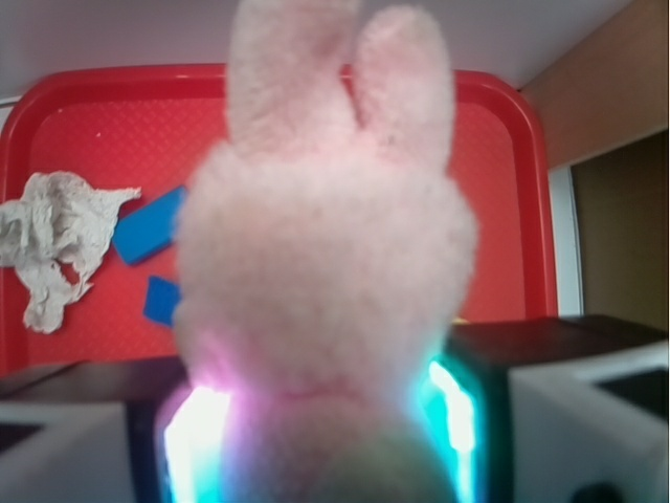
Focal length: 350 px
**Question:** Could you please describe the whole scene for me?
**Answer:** A pale pink plush toy with two long ears is close to the camera, between the gripper's dark jaws, which have glowing pink and cyan lights. Behind it is a red tray holding a crumpled whitish piece of material and some blue pieces. A wood-coloured surface is visible on the right.

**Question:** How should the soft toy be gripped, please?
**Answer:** Gently, around its body.

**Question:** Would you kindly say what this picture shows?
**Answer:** It shows a fluffy, long-eared toy held up close to the camera by a gripper, above a tray with a few items in it.

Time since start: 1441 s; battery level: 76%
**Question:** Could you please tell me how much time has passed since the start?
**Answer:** 1441 seconds have passed since the start.

**Question:** Given the spot at pixel (102,87) and the spot at pixel (539,30), return the one closer to the camera.
**Answer:** spot at pixel (539,30)

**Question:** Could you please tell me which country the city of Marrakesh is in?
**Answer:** Morocco.

